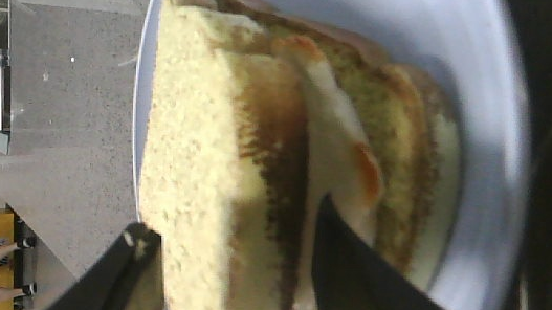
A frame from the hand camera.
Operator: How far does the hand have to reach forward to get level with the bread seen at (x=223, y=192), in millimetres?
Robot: 12
